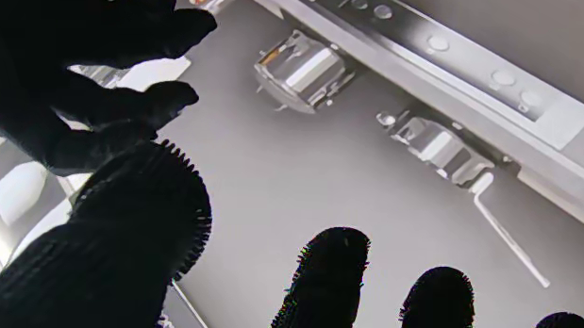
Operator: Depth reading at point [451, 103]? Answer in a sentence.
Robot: The distance between the camera and point [451, 103] comes out to 563 millimeters.
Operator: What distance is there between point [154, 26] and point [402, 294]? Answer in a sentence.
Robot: Measured point to point, point [154, 26] and point [402, 294] are 333 millimeters apart.
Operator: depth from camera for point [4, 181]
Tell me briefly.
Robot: The camera is separated from point [4, 181] by 825 millimeters.
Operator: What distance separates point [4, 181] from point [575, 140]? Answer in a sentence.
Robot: A straight line from point [4, 181] to point [575, 140] would be 777 millimeters long.
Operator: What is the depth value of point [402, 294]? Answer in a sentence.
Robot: Seen from the camera, point [402, 294] lies at a depth of 487 millimeters.
